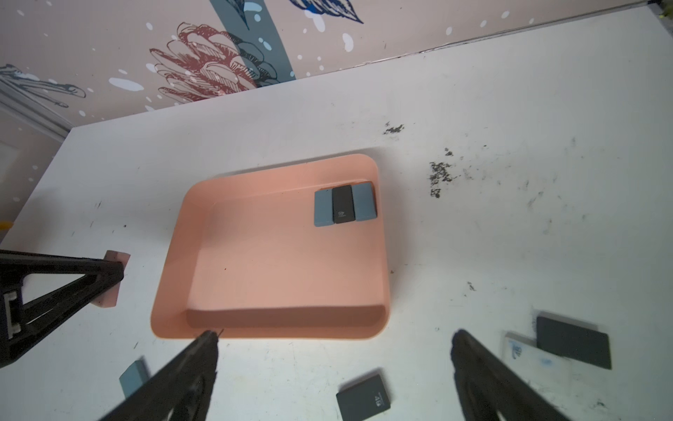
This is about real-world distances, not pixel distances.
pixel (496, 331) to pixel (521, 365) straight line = 2.7 cm
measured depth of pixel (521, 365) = 19.8 cm
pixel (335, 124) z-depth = 36.7 cm
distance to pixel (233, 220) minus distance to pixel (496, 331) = 12.2 cm
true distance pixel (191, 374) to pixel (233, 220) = 28.2 cm
